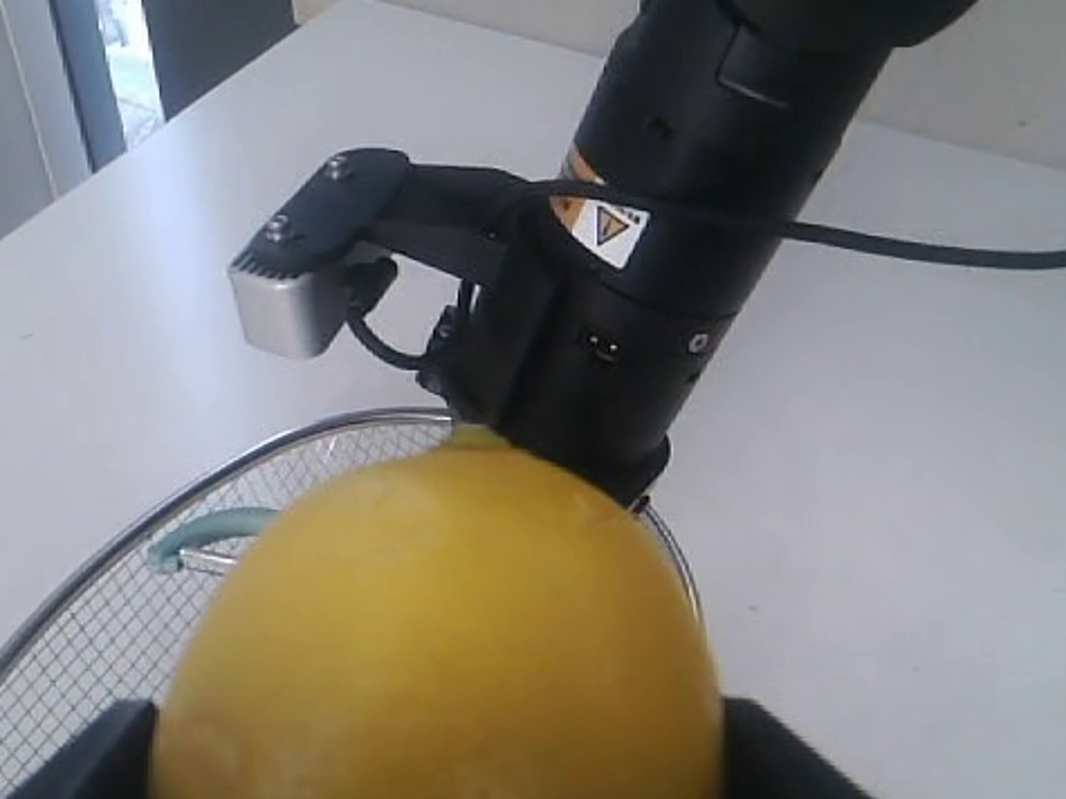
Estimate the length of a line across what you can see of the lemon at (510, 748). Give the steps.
Actual size: about 5.2 cm
Edges: (153, 748), (721, 748)
Apparent size = 721 - 153 = 568 px
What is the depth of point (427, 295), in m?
0.600
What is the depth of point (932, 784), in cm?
39.4
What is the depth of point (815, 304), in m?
0.596
